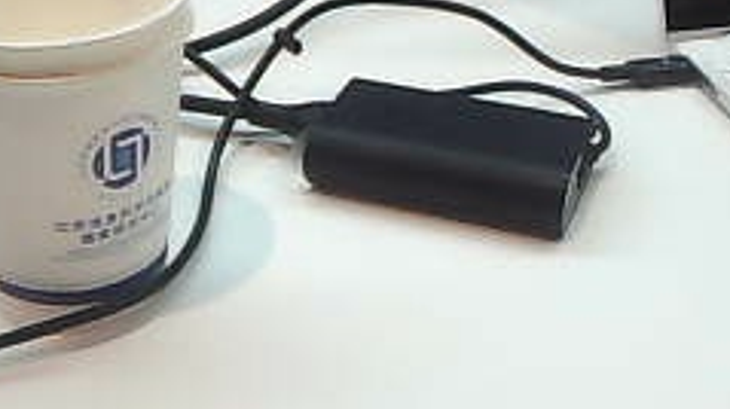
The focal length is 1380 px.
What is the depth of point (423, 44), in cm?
56.6
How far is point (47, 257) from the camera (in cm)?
37.9
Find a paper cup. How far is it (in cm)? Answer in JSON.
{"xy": [83, 4], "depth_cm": 40.2}
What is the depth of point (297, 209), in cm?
45.2
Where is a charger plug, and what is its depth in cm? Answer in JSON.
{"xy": [444, 154], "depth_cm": 44.5}
